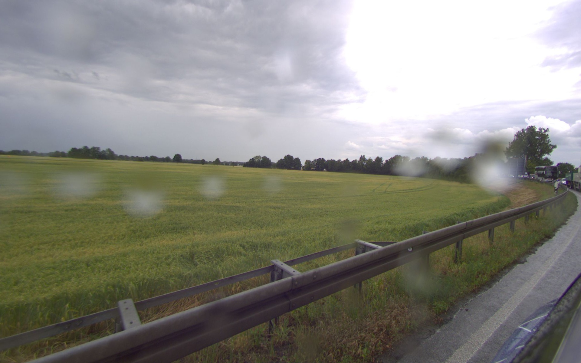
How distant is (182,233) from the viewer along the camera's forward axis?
1068 centimetres

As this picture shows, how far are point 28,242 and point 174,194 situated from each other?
55.5 ft

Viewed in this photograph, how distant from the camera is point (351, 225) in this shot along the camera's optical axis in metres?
13.1

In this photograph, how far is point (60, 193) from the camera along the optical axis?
21496 millimetres

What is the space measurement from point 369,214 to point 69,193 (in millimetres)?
20912

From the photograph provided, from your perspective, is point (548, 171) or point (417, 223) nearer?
point (417, 223)

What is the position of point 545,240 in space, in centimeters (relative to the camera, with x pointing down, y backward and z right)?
(145, -722, 622)

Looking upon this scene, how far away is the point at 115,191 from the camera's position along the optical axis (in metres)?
25.2

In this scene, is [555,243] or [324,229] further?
[324,229]

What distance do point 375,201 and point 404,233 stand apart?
1566cm

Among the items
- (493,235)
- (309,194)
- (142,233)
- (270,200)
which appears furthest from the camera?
(309,194)

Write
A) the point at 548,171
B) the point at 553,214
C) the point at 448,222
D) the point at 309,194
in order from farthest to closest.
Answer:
the point at 548,171, the point at 309,194, the point at 448,222, the point at 553,214

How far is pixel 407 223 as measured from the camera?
1277cm

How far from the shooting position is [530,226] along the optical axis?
8.97 m

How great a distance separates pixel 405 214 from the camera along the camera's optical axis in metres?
17.1

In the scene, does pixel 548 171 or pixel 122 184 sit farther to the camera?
pixel 548 171

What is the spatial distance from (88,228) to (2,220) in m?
3.93

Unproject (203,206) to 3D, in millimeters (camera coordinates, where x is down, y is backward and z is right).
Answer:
(1650, -18170, -5021)

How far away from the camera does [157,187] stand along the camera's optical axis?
103 feet

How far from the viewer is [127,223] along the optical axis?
11.6 m

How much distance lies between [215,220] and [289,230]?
3741mm

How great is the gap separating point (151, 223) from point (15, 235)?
3957 mm

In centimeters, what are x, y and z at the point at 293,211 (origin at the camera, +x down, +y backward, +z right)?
(189, -1773, 39)
